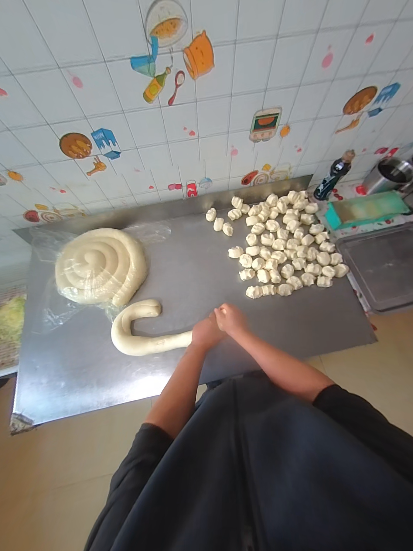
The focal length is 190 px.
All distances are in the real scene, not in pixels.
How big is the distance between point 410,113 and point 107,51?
992mm

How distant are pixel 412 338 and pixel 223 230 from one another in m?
1.749

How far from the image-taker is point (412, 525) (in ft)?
0.451

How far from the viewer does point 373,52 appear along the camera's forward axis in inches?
19.97

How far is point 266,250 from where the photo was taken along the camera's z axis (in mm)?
797

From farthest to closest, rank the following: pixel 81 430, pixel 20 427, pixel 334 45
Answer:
pixel 81 430, pixel 20 427, pixel 334 45

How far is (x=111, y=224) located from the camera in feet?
2.911

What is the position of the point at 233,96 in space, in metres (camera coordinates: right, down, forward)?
(0.076, -0.495, 0.534)

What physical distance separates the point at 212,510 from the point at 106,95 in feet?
2.535

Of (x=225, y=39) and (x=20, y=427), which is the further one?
(x=20, y=427)

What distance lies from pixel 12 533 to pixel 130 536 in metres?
1.883

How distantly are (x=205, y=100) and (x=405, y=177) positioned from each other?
952 millimetres

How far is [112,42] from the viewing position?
1.312ft

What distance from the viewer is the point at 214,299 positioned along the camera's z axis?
77.1 cm

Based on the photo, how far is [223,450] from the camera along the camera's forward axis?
0.839 feet

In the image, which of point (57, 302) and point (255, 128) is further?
point (57, 302)

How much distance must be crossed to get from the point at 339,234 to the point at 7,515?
2398 millimetres

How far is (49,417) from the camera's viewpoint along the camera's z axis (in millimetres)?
635

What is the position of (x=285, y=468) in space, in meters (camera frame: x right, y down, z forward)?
(0.085, 0.208, 0.207)

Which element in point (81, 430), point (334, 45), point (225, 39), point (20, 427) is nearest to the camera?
point (225, 39)

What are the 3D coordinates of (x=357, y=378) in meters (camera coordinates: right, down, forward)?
(1.154, 0.787, 1.473)

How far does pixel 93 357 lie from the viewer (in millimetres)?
704

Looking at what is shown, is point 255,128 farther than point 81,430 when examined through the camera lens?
No
